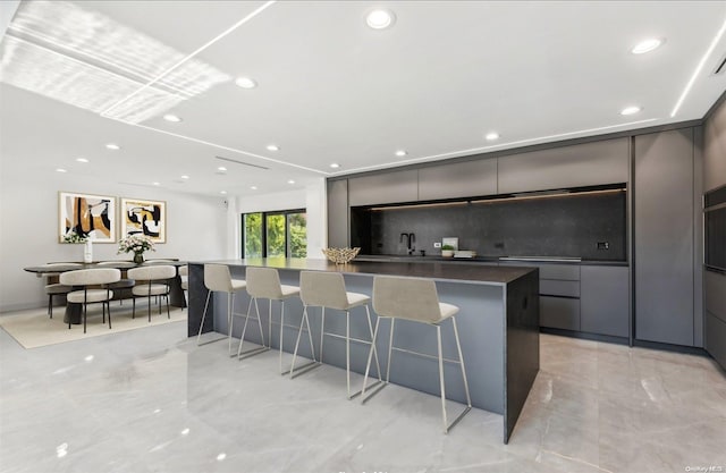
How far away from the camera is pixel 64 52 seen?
2.12 m

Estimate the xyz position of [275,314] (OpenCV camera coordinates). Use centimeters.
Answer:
(-96, 85, 357)

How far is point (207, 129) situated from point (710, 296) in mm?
5224

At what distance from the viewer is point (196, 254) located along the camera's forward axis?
8320 millimetres

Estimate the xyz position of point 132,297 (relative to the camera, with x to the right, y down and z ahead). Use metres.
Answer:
(-3.64, 0.97, 5.18)

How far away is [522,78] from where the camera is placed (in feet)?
8.07

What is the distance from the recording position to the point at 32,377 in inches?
111

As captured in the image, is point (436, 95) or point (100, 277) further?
point (100, 277)

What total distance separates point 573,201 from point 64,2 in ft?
16.6

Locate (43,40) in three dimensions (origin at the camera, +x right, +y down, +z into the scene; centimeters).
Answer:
(-194, -119, 200)

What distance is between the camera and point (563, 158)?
12.9 ft

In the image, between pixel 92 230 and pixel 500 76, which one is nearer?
pixel 500 76

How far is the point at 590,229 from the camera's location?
4.18 metres

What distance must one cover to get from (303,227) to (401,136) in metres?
4.57

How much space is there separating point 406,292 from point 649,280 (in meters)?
3.07

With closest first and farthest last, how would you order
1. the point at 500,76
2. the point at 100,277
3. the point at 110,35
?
1. the point at 110,35
2. the point at 500,76
3. the point at 100,277

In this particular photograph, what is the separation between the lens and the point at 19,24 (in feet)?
6.05

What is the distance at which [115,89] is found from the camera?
263 centimetres

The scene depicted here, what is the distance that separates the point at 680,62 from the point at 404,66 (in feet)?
6.14

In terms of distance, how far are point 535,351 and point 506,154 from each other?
2.60 metres

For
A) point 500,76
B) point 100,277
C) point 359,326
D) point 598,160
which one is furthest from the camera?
point 100,277

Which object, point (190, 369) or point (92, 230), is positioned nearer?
point (190, 369)

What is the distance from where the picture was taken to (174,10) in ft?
5.63
